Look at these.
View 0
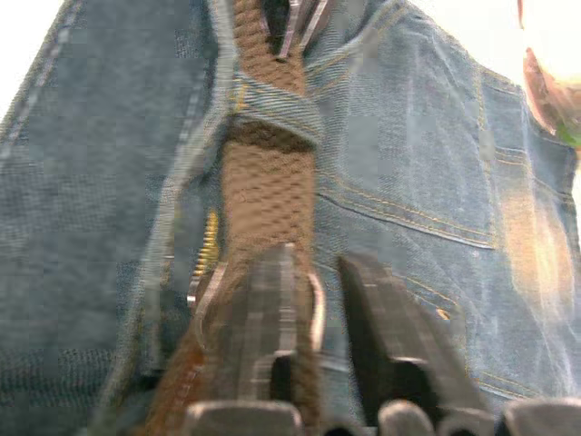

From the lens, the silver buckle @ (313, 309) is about 0.10m away.
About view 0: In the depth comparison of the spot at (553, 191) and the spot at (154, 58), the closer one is the spot at (154, 58).
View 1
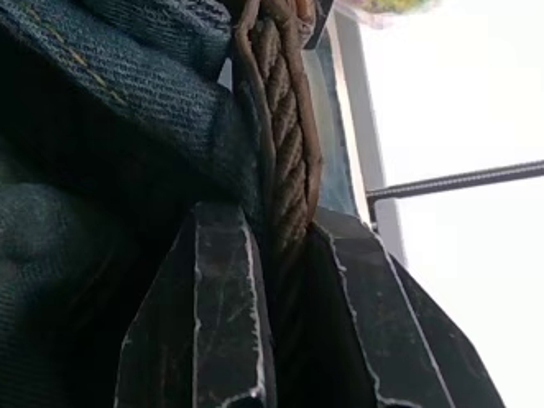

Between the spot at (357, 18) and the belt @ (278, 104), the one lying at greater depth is the spot at (357, 18).
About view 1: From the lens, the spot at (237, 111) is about 0.09m away.
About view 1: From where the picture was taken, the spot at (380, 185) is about 0.78m away.
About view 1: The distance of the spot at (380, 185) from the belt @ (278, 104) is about 0.70m.
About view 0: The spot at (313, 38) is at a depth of 0.15m.
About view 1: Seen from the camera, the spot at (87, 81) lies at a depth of 0.09m.
